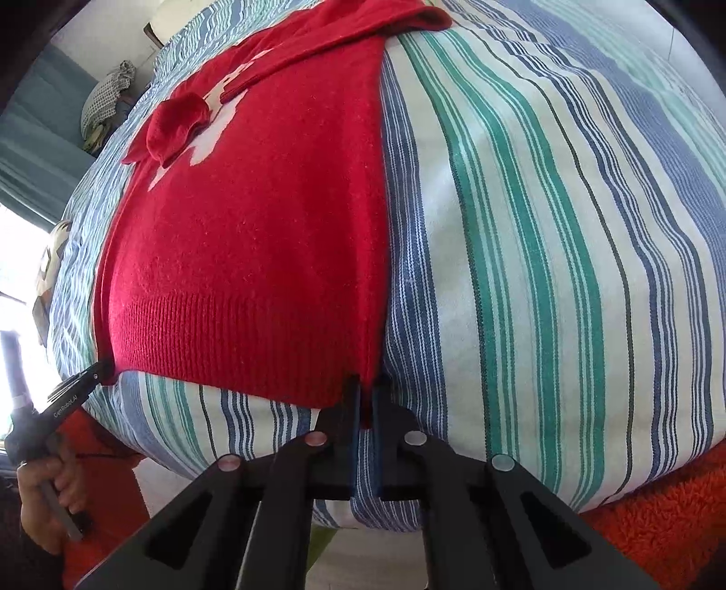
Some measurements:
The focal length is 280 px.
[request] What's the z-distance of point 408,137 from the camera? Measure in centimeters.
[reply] The depth is 11.1 cm.
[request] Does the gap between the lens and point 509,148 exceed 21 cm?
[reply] No.
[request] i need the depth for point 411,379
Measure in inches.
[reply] 3.8 in.
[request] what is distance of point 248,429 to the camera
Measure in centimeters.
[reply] Around 11.3 cm.
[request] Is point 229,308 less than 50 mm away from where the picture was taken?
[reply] No.
